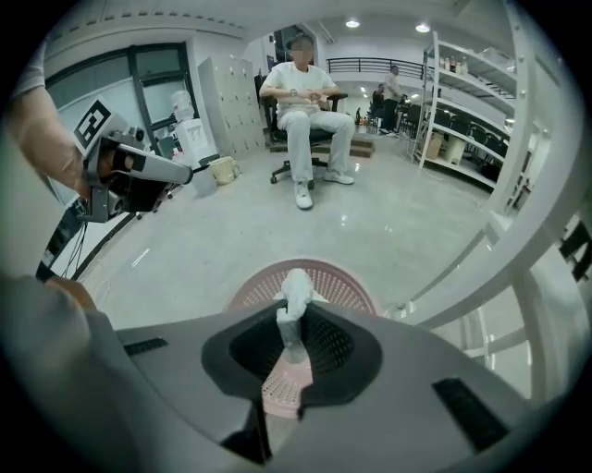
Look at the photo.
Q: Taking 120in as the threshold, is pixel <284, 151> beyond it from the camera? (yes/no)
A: no
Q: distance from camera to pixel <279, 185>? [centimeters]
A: 122.1cm
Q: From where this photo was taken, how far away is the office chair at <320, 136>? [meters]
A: 0.897m
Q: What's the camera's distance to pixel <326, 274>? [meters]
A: 0.282m
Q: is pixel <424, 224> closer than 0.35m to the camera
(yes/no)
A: no
